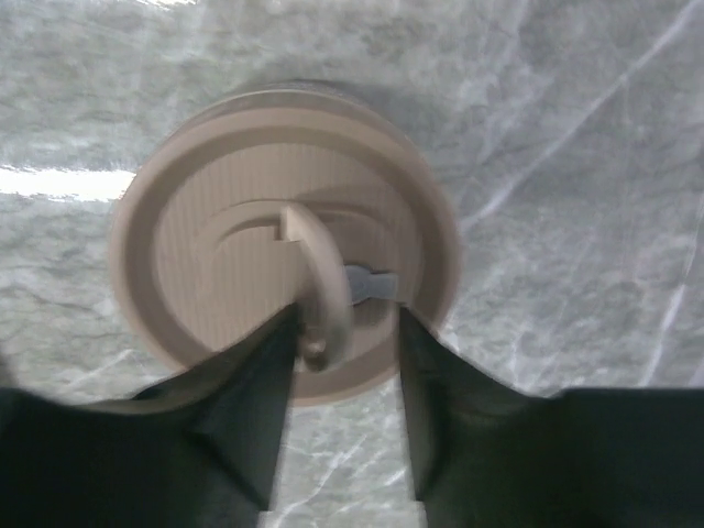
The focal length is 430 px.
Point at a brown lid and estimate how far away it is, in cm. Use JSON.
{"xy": [204, 268], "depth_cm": 13.8}
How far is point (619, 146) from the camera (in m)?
0.195
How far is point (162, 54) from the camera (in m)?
0.164
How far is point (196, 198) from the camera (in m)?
0.129
